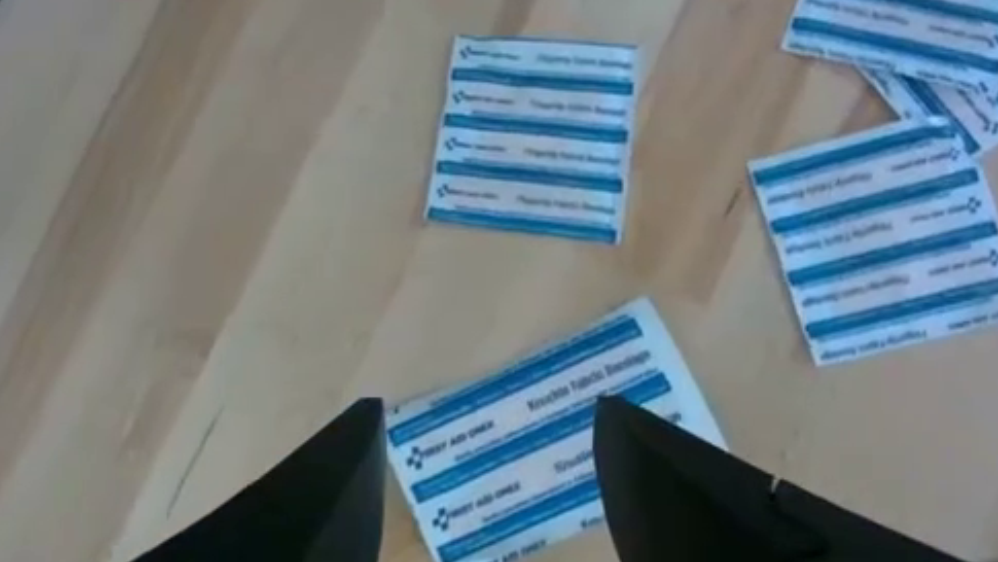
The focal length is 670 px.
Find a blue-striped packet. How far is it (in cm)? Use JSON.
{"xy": [492, 464], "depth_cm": 19.8}
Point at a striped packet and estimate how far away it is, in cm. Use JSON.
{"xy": [904, 278], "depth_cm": 19.0}
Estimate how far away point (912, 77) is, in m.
0.198
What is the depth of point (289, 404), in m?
0.209
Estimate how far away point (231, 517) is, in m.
0.067
